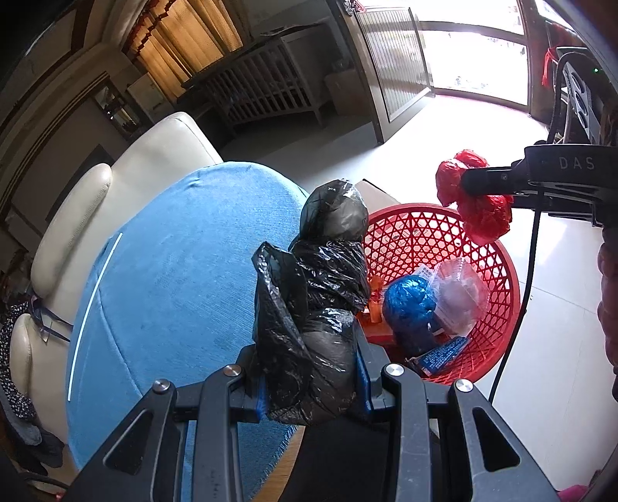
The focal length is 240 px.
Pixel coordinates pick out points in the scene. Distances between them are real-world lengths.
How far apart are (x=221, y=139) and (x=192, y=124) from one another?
6.152ft

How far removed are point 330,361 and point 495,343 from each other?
8.41 inches

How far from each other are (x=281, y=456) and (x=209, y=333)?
0.518ft

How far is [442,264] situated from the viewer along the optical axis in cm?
26.2

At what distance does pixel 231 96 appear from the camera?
5.939 ft

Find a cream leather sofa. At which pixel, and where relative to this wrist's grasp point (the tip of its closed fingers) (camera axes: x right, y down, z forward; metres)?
(128, 185), offset (-0.632, -0.312, 0.488)

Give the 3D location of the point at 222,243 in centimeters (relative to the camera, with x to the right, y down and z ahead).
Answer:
(-12.5, -3.1, 32.7)

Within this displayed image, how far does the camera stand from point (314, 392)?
0.271ft

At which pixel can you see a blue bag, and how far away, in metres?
(410, 309), 0.260 metres

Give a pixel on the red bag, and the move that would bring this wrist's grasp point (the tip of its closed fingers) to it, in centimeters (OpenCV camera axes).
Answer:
[479,205], offset (12.0, -7.7, 0.1)

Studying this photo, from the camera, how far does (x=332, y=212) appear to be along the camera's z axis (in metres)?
0.111

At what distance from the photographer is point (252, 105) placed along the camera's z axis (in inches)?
72.18

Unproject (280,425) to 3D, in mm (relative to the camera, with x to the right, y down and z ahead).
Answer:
(-24, 137, 169)

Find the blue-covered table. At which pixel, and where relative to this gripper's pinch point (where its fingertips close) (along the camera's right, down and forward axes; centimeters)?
(174, 294), offset (-20.2, 0.9, 18.4)

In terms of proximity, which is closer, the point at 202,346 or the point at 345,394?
the point at 345,394

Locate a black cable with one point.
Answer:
(525, 294)

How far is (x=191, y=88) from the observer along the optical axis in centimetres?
245.9

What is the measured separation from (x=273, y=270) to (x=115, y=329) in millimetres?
471

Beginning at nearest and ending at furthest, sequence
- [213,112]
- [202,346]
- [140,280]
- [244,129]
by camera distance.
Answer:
[202,346] < [140,280] < [213,112] < [244,129]

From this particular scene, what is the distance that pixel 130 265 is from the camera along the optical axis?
17.57 inches

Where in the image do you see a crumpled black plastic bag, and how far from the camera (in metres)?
(325, 294), 0.101 metres

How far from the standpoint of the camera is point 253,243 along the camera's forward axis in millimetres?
299

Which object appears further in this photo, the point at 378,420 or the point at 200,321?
the point at 200,321
